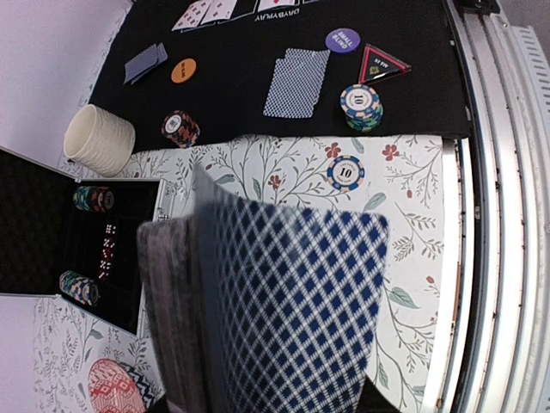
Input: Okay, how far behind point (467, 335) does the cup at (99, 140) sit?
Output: ~0.133 meters
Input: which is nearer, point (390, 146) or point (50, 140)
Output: point (390, 146)
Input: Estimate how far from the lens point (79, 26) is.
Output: ~0.518 meters
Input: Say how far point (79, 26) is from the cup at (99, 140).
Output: ~0.435 meters
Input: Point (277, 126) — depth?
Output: ~0.338 meters
